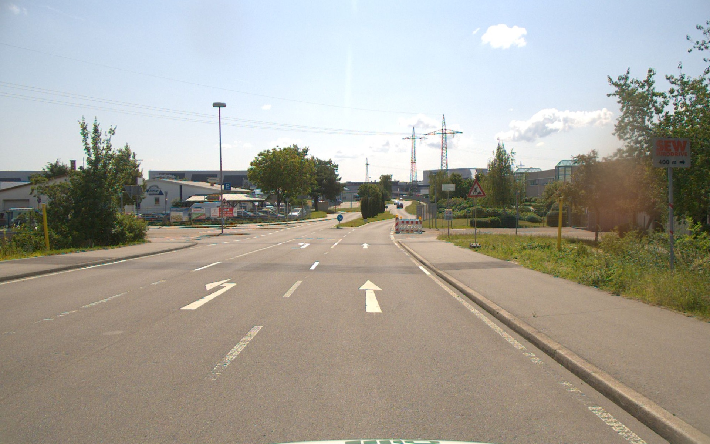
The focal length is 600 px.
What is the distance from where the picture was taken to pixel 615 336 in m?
7.28

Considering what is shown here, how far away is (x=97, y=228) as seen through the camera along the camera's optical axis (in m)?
26.5

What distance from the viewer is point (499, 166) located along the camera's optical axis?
6227cm

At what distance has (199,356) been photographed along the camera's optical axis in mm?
6579

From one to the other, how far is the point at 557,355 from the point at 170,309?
247 inches

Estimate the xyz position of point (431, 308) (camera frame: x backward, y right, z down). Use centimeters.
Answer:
(-1031, 122, 148)

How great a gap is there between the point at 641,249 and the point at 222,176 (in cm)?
4082

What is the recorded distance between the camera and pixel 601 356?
625 cm

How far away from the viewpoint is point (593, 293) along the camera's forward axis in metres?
11.0

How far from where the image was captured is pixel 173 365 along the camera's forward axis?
620 centimetres

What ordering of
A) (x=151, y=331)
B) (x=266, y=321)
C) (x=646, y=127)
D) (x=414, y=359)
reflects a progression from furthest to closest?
(x=646, y=127) > (x=266, y=321) > (x=151, y=331) > (x=414, y=359)

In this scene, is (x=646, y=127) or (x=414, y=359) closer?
(x=414, y=359)

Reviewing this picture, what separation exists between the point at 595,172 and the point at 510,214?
73.2ft

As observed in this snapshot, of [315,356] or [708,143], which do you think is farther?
[708,143]

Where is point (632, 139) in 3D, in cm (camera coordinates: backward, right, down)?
(-1597, 728, -200)

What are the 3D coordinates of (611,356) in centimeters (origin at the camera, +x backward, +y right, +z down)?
(-622, 261, 137)

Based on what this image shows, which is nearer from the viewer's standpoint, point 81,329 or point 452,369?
point 452,369

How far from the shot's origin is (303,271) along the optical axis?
16.7 m

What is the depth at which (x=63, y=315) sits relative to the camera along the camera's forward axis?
9.28 meters

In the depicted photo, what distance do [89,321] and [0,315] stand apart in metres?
1.82

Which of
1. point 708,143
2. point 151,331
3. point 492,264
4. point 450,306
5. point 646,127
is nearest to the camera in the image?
point 151,331

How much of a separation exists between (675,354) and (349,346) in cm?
355

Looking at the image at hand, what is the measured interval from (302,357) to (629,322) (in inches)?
179
